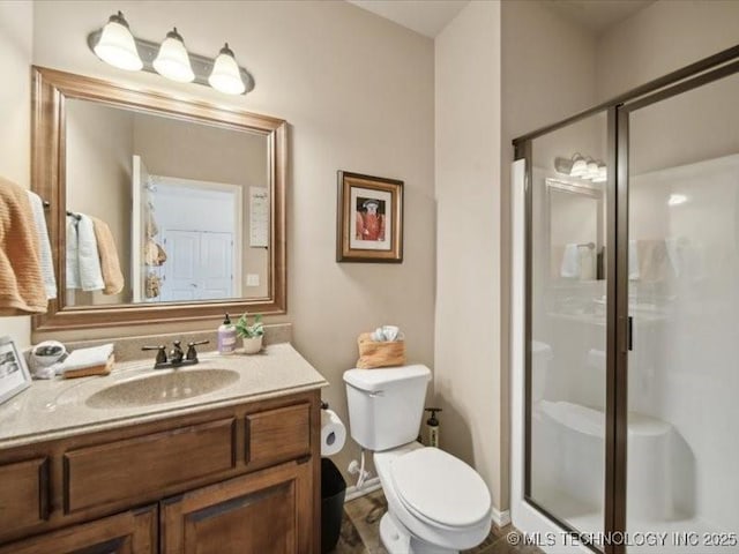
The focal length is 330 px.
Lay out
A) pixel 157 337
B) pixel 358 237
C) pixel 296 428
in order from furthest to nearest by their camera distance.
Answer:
pixel 358 237, pixel 157 337, pixel 296 428

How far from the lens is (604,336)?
54.4 inches

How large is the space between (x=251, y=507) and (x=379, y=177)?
1.56m

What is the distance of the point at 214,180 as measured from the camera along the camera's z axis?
1.49 meters

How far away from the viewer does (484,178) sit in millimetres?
1675

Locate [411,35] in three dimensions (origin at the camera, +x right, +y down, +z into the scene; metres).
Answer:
(0.25, -1.42, 1.94)

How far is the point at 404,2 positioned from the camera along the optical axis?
69.1 inches

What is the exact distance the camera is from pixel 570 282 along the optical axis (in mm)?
1550

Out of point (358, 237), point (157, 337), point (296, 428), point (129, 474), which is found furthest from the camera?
point (358, 237)

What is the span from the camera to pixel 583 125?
4.71 feet

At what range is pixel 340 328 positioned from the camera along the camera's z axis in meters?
1.74

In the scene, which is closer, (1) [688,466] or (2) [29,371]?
(2) [29,371]

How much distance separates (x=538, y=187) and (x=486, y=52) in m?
0.73

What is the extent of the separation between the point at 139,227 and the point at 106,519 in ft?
3.31

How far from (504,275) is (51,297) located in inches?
68.1

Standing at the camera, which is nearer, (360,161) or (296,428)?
(296,428)

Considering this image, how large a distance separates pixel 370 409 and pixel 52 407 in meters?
1.10

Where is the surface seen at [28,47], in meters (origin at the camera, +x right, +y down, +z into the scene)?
(-1.20, -0.81, 1.16)

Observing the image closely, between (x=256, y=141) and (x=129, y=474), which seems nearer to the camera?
(x=129, y=474)

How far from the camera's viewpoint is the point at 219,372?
4.16ft

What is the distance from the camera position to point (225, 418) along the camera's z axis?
0.98 meters

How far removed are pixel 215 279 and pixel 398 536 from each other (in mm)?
1373

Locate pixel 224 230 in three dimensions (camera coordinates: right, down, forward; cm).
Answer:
(-66, -21, 150)
